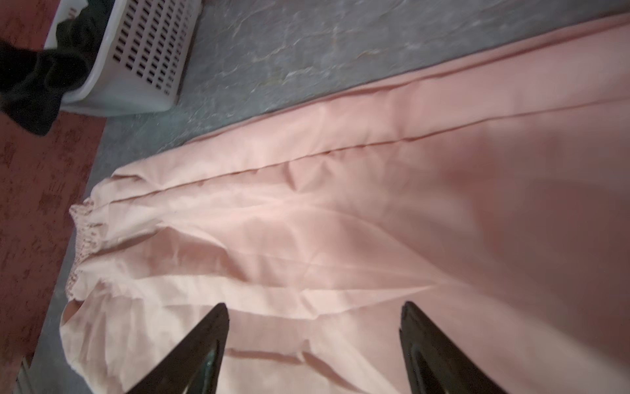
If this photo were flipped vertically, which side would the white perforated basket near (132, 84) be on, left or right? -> left
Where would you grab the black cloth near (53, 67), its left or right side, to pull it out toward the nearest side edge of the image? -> left
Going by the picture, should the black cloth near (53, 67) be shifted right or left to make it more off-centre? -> left
